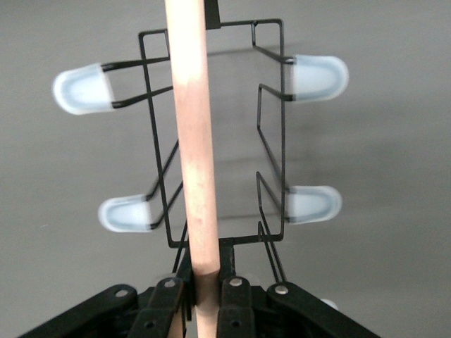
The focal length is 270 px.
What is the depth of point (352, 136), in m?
0.377
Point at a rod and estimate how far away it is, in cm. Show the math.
Position in the image: (192, 141)
Endpoints: (181, 169), (213, 167)
Span in the image = sqrt((213 - 181)**2 + (169 - 167)**2) = 32 px
Physical span ~ 1.2 cm
Distance = focal length * physical span / span in the image = 270 * 1.2 / 32 = 10.1 cm
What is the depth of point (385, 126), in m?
0.370
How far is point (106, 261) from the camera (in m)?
0.469
